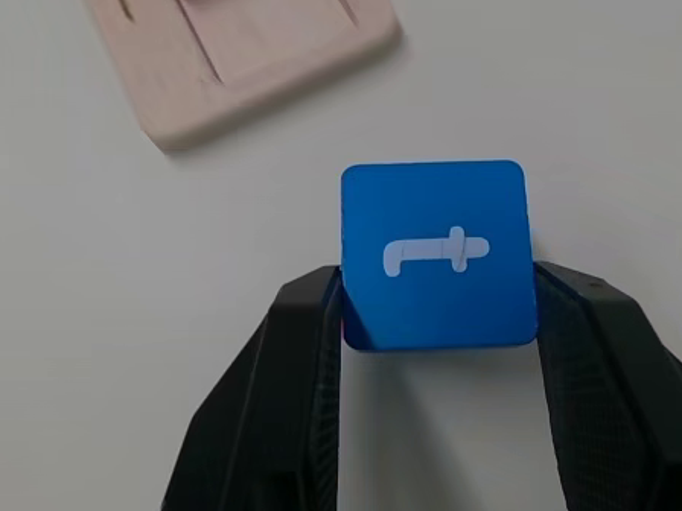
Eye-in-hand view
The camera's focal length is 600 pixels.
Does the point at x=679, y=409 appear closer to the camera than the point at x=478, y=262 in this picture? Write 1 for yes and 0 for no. 1
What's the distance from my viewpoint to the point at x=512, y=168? The camera is 9.6 centimetres from the point at x=512, y=168.
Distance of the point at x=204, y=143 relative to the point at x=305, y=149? I get 2.2 centimetres.
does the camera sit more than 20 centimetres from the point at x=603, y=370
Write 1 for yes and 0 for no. 0
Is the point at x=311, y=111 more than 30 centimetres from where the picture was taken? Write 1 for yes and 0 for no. 0
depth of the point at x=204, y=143 Around 13.4 centimetres.
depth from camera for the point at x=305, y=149 13.2 centimetres or so.
